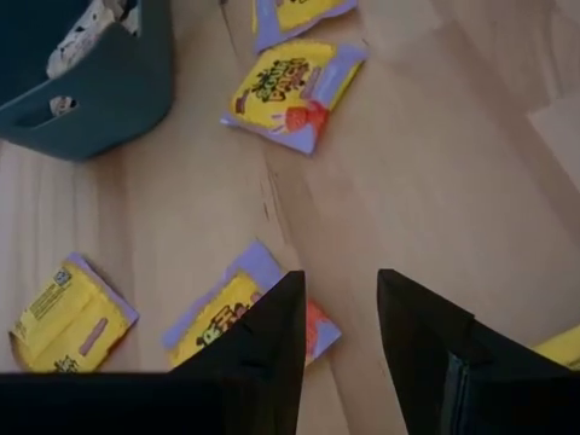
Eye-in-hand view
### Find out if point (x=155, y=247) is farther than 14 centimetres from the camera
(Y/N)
Y

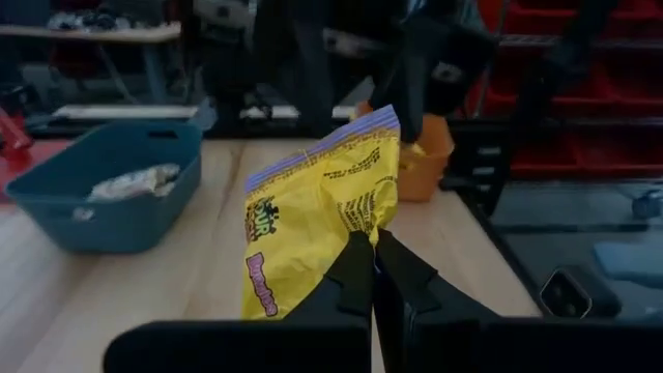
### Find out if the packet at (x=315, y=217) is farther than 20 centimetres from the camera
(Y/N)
N

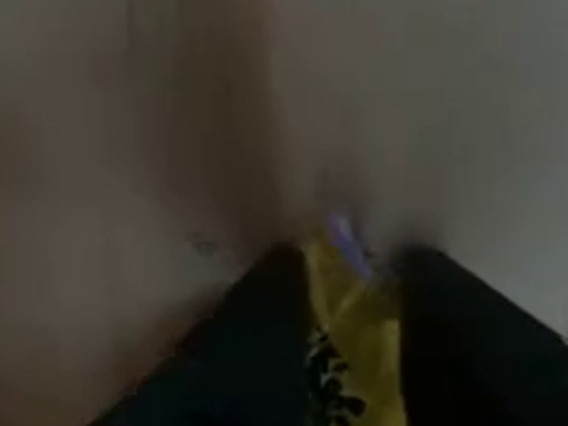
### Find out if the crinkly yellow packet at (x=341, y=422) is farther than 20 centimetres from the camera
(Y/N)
N

